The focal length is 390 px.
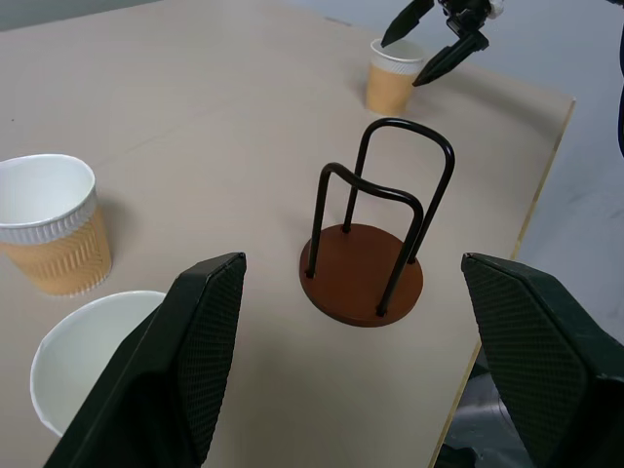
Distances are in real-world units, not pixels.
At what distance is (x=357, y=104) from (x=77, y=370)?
0.451m

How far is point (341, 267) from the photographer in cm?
30.5

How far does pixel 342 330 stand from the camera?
0.278m

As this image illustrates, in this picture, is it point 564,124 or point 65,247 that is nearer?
point 65,247

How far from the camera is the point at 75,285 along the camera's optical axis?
0.261 meters

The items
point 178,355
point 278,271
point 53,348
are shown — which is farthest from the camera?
point 278,271

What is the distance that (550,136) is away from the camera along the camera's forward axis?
20.54 inches

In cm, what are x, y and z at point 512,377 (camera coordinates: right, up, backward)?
(4.1, -2.9, -7.9)

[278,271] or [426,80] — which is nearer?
[278,271]

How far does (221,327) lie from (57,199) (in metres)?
0.241

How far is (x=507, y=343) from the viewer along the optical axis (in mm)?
81

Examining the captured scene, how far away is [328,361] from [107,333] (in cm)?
13.8

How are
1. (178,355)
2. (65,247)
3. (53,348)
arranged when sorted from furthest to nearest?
(65,247)
(53,348)
(178,355)

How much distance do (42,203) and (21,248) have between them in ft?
0.160

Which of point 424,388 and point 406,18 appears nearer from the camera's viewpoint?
point 424,388

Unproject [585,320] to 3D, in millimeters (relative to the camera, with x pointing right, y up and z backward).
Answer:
(48, -15, -67)

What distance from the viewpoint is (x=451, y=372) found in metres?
0.264

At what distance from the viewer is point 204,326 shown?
0.071 meters

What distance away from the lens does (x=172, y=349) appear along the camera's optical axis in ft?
0.200

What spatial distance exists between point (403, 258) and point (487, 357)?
0.150 meters

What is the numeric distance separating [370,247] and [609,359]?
264 millimetres

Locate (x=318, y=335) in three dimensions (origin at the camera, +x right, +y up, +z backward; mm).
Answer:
(4, -71, -274)

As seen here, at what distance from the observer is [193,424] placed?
0.066 m
